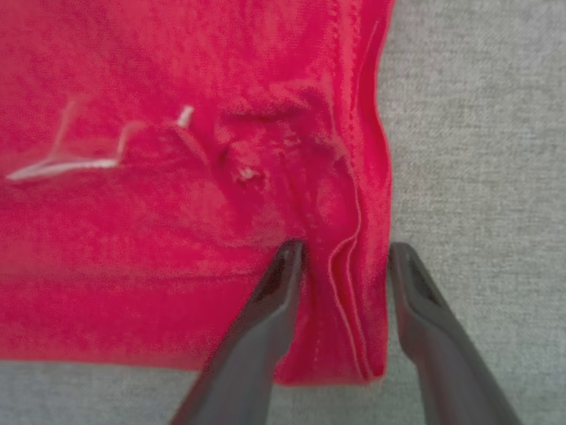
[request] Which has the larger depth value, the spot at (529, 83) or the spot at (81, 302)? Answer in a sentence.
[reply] Between the spot at (529, 83) and the spot at (81, 302), the object deeper in the scene is the spot at (81, 302).
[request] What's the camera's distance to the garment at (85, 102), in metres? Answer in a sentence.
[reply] The estimated depth of the garment at (85, 102) from the camera is 0.104 m.
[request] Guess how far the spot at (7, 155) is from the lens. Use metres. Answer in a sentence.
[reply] The camera is separated from the spot at (7, 155) by 0.108 m.
